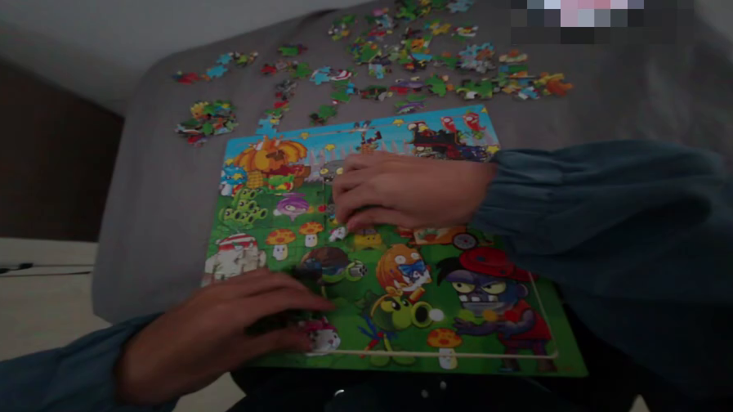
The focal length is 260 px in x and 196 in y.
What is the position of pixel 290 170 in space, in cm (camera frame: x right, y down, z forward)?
(-8.4, -5.3, 28.2)

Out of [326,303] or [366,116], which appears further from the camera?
[366,116]

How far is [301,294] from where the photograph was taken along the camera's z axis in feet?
0.65

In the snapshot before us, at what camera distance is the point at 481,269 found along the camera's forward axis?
21.9 cm

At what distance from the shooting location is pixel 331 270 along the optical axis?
23.8cm

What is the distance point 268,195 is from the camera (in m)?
0.28

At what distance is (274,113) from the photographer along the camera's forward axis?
0.32 m

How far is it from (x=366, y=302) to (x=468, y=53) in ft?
1.19

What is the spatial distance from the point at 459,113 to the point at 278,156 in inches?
8.20

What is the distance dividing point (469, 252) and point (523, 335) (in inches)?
3.12

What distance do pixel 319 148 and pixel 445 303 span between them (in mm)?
232

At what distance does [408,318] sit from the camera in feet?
0.71

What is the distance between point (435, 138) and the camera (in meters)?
0.27

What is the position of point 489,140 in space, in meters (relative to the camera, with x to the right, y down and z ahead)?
(0.120, -0.085, 0.255)

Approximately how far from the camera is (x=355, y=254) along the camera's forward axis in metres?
0.24

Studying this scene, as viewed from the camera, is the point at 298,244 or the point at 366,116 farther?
the point at 366,116

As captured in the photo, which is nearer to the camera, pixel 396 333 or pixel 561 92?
pixel 396 333

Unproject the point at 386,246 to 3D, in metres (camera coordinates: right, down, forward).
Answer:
(0.017, 0.047, 0.236)

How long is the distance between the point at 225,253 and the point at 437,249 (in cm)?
20.3

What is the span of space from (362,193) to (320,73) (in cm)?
26.6

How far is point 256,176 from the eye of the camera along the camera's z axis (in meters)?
0.29

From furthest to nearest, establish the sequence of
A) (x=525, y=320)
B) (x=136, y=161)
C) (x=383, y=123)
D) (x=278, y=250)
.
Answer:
(x=136, y=161), (x=383, y=123), (x=278, y=250), (x=525, y=320)

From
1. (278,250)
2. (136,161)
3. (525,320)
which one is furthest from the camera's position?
(136,161)
